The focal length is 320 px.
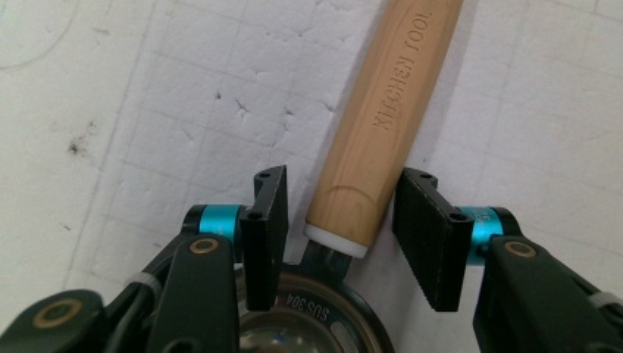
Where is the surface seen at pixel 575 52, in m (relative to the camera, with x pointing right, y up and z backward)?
(0.093, 0.044, -0.112)

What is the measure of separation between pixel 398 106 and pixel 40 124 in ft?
0.397

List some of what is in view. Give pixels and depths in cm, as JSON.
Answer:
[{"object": "handle", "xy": [390, 96], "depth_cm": 9.3}]

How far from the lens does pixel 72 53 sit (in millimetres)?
111

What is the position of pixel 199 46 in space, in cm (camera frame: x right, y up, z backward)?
(-4.0, 4.6, -11.1)

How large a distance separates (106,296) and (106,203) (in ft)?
0.104

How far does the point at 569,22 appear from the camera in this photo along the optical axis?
0.112 meters

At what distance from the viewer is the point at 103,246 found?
109 millimetres

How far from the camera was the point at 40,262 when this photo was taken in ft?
0.355

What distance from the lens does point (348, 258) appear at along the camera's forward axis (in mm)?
85

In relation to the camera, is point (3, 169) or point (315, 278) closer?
point (315, 278)

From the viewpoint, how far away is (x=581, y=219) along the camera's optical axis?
110 mm

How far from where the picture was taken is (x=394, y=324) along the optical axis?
4.27 inches

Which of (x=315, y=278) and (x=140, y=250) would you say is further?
(x=140, y=250)

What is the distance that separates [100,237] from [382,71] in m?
0.108

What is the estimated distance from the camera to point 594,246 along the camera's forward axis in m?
0.110

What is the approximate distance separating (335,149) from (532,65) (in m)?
0.080
